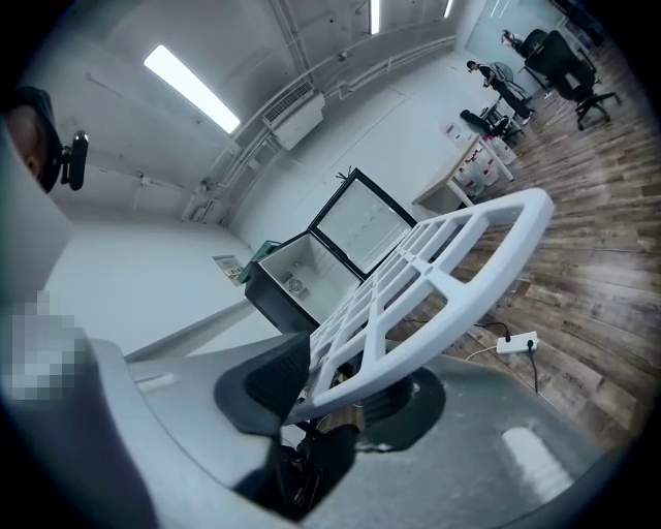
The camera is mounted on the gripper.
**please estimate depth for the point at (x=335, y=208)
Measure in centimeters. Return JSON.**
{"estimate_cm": 79.2}

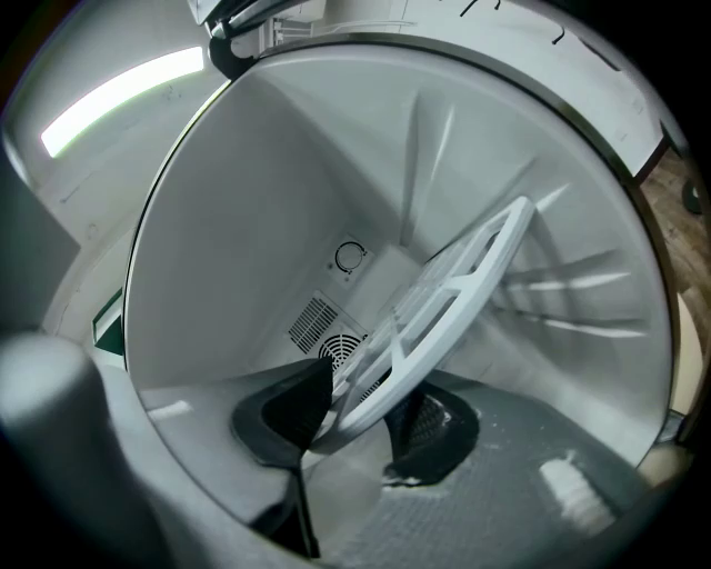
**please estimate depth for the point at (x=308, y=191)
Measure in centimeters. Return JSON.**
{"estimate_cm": 14.9}

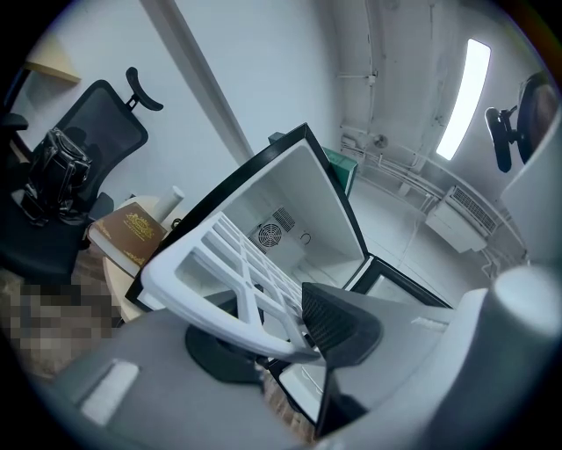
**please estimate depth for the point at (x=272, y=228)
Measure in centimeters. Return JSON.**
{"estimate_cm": 42.8}

